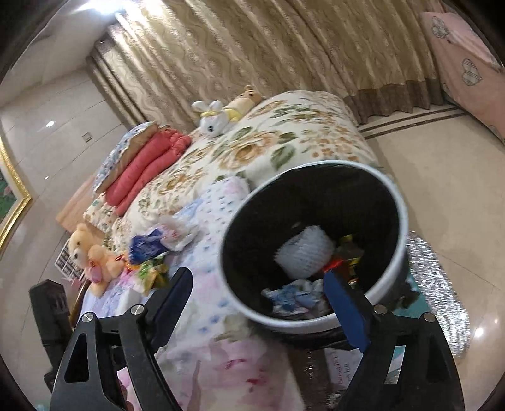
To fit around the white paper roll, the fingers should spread 0.082m.
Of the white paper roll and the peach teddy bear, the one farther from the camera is the peach teddy bear.
